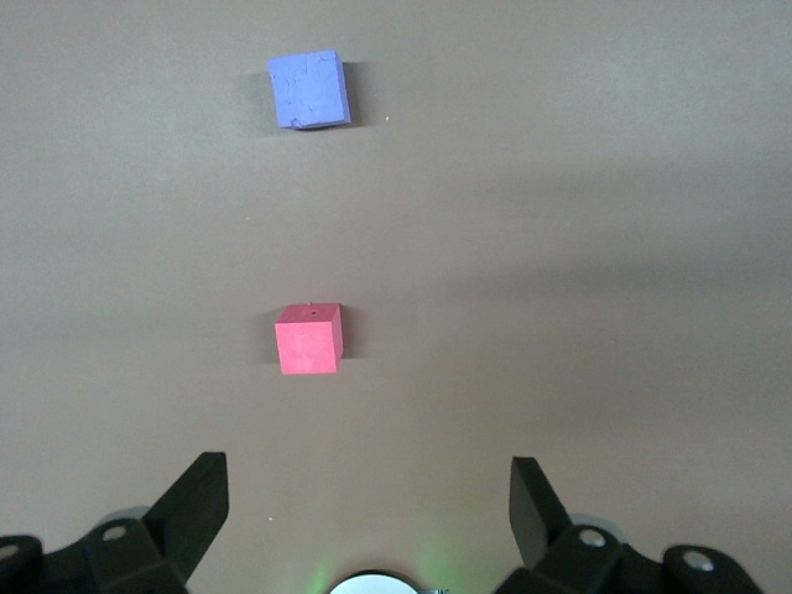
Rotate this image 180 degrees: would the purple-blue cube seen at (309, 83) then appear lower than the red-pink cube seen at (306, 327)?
yes
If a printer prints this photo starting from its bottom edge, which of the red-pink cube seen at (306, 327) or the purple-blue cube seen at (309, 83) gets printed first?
the red-pink cube
